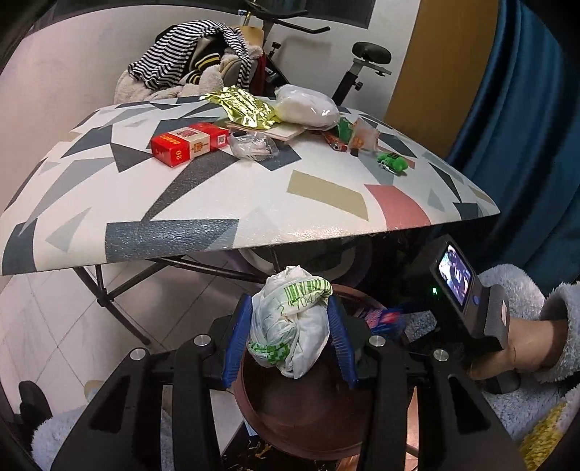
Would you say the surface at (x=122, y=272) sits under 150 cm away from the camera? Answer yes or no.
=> Yes
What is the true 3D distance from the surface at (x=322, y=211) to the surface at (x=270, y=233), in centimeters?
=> 5.7 cm
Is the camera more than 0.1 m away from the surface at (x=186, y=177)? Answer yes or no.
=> Yes
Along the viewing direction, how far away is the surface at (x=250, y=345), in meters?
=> 0.113 m
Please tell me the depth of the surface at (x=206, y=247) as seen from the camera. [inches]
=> 6.4 in
